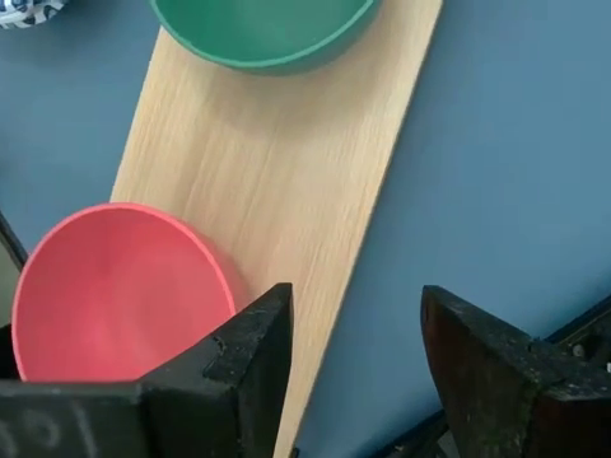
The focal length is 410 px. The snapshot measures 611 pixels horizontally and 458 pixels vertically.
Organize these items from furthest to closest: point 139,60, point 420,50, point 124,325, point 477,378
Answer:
point 139,60, point 124,325, point 420,50, point 477,378

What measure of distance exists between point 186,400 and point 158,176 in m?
0.290

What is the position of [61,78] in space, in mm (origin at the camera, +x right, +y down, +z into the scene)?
(-219, -136, 375)

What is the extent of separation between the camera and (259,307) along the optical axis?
0.090 meters

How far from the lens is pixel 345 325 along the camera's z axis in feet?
1.006

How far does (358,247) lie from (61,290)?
202 millimetres

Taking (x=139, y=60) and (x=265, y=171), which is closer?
(x=265, y=171)

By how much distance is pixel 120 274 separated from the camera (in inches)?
11.89

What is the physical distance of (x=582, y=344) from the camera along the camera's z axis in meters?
0.257

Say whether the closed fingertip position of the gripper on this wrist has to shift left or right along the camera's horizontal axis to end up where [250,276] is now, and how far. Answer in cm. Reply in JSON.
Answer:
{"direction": "left", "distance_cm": 5.3}

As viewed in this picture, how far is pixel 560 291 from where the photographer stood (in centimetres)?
26.8

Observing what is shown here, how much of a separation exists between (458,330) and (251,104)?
0.813 feet

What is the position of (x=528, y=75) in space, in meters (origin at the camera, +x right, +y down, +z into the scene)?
(0.154, -0.106, 0.276)

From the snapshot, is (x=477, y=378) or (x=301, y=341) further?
(x=301, y=341)

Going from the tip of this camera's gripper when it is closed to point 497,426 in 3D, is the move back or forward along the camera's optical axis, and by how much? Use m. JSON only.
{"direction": "back", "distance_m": 0.042}

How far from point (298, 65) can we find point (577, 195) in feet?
0.660

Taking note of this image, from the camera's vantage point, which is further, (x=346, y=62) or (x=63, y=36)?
(x=63, y=36)

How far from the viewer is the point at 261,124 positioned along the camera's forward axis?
290mm

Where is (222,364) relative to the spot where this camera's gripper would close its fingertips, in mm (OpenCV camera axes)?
(-28, 2, -44)

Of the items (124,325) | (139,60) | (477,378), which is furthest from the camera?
(139,60)

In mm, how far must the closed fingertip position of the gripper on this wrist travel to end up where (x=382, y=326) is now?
202

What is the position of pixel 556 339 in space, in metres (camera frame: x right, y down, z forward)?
(0.166, 0.073, 0.263)

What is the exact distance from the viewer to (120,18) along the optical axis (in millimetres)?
359

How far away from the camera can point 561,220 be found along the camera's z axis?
269mm

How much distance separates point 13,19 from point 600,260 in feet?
1.595

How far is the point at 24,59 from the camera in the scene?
0.386 meters

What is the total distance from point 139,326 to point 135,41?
0.782ft
